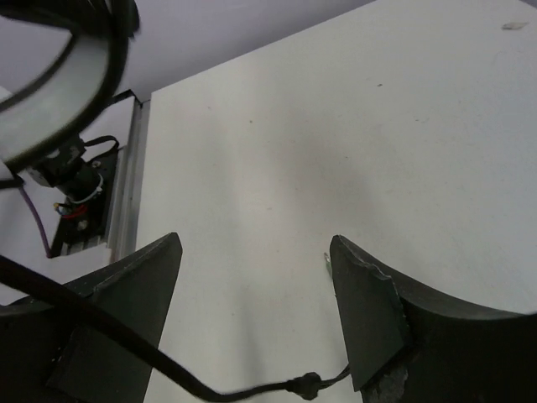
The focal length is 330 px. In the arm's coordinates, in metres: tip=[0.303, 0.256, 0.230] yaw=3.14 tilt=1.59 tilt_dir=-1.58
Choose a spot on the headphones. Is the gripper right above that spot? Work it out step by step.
Headphones: at (71, 91)
Spot straight below the gripper: (324, 367)
Gap right in the picture ≈ -0.066 m
Gap up in the picture ≈ 0.049 m
Picture right, in the arm's axes = (cos(yaw), sin(yaw)) = (cos(3.14), sin(3.14)) = (-1.000, 0.002)
Picture up, in the arm's axes = (-sin(yaw), cos(yaw)) = (-0.002, -1.000)
Move = gap right × picture right + gap up × picture up = -0.066 × (-1.000, 0.002) + 0.049 × (-0.002, -1.000) = (0.066, -0.049) m
Target = tip + move = (0.303, 0.256) + (0.066, -0.049) = (0.369, 0.207) m
Length of the move = √(0.066² + (-0.049)²) = 0.082 m
Lined up (within 0.02 m)? 0.082 ≥ 0.02, so no
